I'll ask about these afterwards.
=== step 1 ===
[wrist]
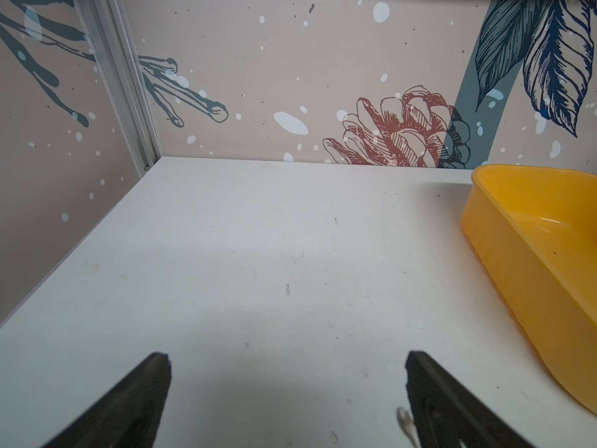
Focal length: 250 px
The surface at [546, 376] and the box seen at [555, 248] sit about 6.8 inches from each other.
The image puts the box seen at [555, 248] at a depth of 11.9 inches.
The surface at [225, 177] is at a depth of 16.0 inches.
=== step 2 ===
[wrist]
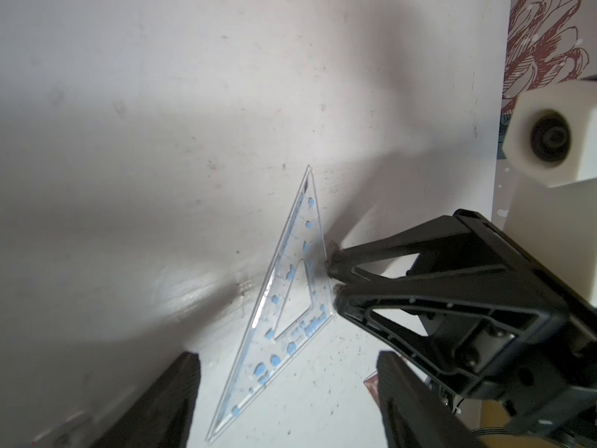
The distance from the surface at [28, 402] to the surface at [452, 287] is 5.9 inches.
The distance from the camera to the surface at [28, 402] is 2.6 inches.
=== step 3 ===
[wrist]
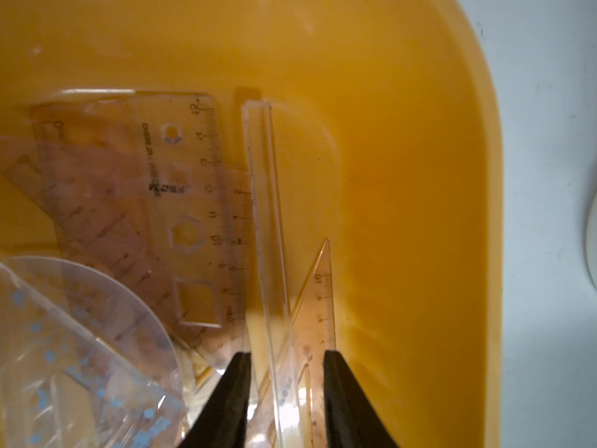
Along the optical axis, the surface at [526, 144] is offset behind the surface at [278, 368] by 1.6 inches.
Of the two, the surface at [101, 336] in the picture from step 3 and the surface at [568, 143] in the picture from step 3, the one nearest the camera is the surface at [101, 336] in the picture from step 3.
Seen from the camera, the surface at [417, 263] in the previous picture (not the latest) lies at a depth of 5.9 inches.
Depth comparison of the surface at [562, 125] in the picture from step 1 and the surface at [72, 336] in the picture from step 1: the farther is the surface at [562, 125] in the picture from step 1.
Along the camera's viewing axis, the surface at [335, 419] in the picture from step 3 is 3.2 inches out.
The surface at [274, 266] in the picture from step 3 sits 4.5 inches from the camera.
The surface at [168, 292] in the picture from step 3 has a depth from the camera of 4.0 inches.
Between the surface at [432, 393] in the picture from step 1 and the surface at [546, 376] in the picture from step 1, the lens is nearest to the surface at [432, 393] in the picture from step 1.
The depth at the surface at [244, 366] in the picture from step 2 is 4.5 inches.
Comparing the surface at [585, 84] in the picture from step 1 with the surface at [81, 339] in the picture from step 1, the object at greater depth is the surface at [585, 84] in the picture from step 1.
